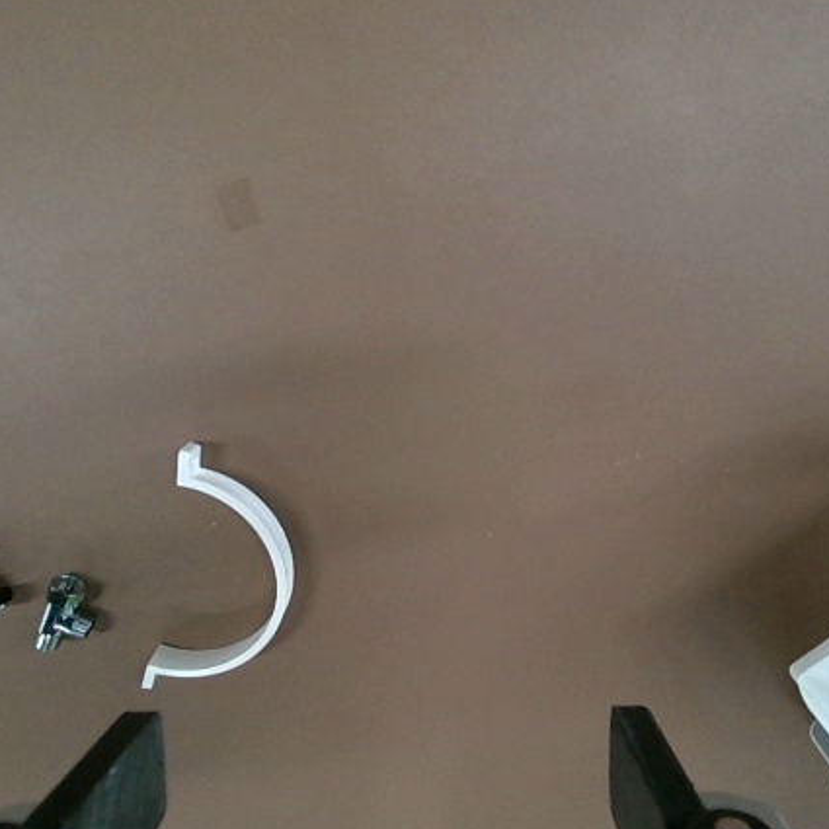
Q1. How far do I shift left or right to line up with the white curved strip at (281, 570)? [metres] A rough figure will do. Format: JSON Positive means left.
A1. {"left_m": 0.10}

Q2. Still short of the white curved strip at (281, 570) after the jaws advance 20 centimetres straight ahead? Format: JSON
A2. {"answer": true}

